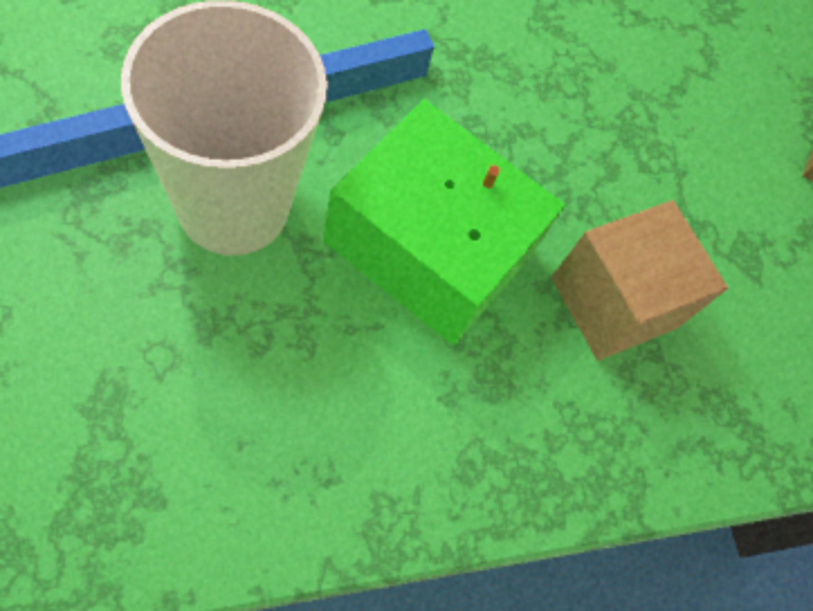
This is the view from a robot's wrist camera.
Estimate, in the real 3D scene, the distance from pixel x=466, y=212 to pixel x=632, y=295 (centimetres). about 7.9 centimeters
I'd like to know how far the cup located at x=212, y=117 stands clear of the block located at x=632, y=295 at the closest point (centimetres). about 12.5 centimeters
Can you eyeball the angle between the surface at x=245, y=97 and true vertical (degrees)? about 7 degrees
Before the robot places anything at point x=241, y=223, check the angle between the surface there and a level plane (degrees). about 83 degrees
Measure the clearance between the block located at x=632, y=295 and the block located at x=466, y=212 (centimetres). about 1.4 centimeters
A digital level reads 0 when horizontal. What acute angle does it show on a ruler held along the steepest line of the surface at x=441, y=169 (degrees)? about 2 degrees
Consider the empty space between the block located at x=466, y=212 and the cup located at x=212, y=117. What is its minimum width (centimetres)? about 1.4 centimeters
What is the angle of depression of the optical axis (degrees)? about 64 degrees
